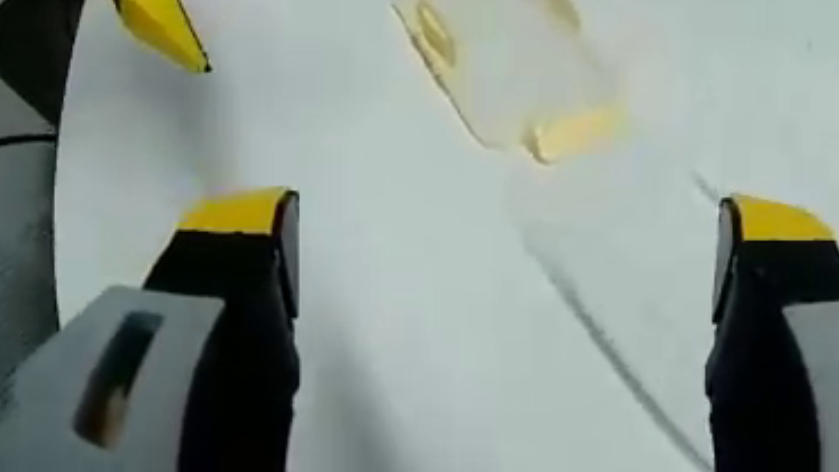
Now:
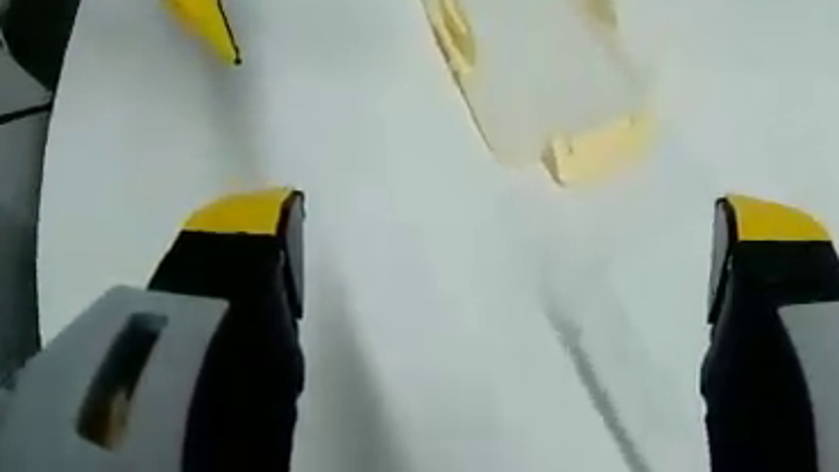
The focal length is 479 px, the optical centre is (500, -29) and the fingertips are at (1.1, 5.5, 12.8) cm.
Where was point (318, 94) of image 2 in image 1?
[309, 104]
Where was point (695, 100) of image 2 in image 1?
[660, 86]
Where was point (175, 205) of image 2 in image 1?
[173, 213]
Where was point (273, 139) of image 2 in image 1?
[266, 148]
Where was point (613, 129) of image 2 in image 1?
[588, 114]
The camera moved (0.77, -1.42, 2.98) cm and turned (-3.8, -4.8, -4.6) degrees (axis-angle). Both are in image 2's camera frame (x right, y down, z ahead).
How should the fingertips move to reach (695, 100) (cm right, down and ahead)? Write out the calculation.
Match in image 1: (660, 86)
Lens distortion: too large to triangulate
Estimated depth ~ 27.7 cm
Right of the camera ~ 12.3 cm
Down from the camera ~ 8.2 cm
Offset = (right, down, depth) - fingertips = (12.3, 8.2, 27.7) - (1.1, 5.5, 12.8) = (11.2, 2.7, 14.9) cm
Between the fingers? no
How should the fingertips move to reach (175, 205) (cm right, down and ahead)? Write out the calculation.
Match in image 1: (173, 213)
Lens distortion: too large to triangulate
Estimated depth ~ 17.5 cm
Right of the camera ~ -16.0 cm
Down from the camera ~ 11.5 cm
Offset = (right, down, depth) - fingertips = (-16.0, 11.5, 17.5) - (1.1, 5.5, 12.8) = (-17.1, 6.0, 4.7) cm
Between the fingers? no
